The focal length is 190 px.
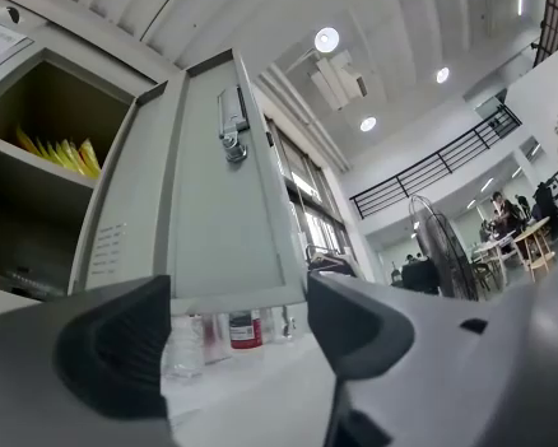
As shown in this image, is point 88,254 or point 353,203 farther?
point 353,203

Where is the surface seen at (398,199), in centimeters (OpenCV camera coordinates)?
(356.7, -59.8, 545.6)

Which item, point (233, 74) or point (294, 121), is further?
point (294, 121)

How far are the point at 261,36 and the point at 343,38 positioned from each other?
3.69 m

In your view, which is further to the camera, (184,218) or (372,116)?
(372,116)

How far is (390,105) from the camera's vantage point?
15.065 feet

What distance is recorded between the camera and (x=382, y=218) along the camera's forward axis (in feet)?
18.31

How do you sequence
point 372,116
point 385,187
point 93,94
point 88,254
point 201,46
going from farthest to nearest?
point 385,187 > point 372,116 > point 201,46 > point 93,94 > point 88,254

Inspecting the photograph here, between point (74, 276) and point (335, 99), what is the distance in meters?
5.27

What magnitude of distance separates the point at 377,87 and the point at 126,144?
5.74 metres

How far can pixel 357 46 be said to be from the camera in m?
3.01

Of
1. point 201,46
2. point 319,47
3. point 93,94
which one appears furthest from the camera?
point 319,47

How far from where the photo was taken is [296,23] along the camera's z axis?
0.73 m

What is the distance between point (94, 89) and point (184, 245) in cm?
42.1

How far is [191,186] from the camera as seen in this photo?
0.14 m

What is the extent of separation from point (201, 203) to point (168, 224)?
3.2 cm

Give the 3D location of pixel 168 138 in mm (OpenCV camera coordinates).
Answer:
(-105, -80, 151)

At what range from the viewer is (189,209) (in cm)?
13.3

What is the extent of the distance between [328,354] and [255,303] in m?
0.05

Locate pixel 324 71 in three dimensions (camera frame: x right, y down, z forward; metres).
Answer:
(1.137, -3.224, 3.416)

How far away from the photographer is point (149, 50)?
748 millimetres

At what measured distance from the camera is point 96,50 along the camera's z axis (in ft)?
1.65

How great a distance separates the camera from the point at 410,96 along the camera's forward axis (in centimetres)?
441.7
